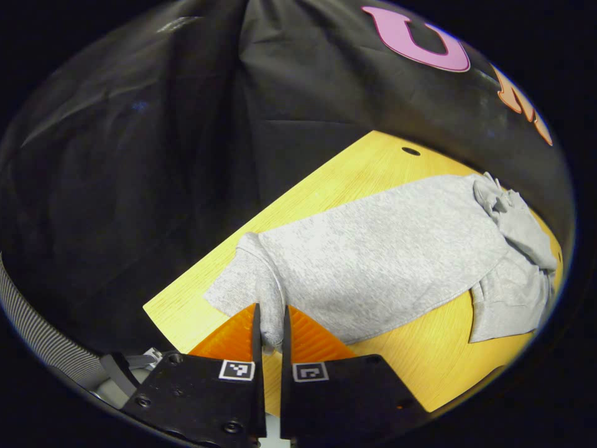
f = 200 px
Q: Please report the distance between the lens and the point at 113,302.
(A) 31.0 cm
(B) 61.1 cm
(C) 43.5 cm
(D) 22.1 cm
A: A
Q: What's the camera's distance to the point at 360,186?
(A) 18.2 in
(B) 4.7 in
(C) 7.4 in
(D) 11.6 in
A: D
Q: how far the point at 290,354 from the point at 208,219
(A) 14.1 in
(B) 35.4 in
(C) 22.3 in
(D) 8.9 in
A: C
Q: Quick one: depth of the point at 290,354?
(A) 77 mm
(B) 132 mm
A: A
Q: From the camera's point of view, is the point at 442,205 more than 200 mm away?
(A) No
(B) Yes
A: B
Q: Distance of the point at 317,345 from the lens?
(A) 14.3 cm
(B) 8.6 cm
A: B
